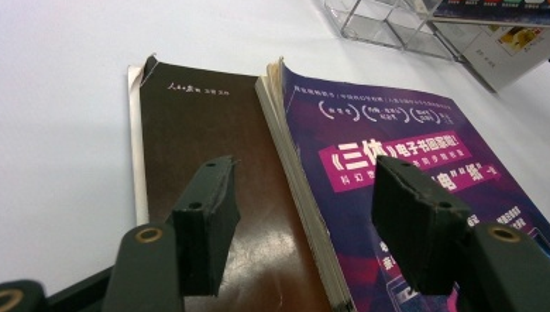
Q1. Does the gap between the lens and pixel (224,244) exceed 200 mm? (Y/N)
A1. N

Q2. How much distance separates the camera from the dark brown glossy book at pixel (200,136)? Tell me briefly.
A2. 147 mm or so.

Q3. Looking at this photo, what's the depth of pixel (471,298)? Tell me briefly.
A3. Around 62 mm.

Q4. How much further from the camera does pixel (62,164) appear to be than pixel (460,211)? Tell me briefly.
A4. Roughly 54 mm.

